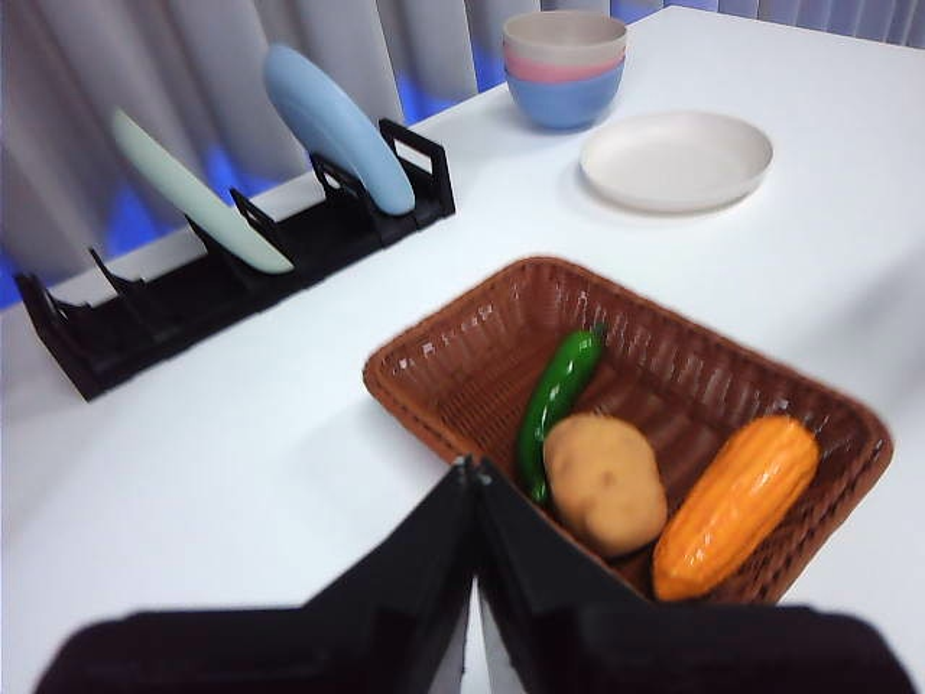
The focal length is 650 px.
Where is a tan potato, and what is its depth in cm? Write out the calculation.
Location: (601, 470)
Endpoints: (587, 413), (623, 553)
Apparent size = √((623 − 587)² + (553 − 413)²) = 145 px
Physical size ≈ 8.5 cm
Depth = focal length × physical size ÷ apparent size = 650 × 8.5 ÷ 145 = 38.1 cm
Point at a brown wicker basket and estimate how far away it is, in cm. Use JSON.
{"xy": [457, 375], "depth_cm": 49.9}
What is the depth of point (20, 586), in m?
0.442
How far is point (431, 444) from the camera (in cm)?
40.1
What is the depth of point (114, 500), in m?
0.484
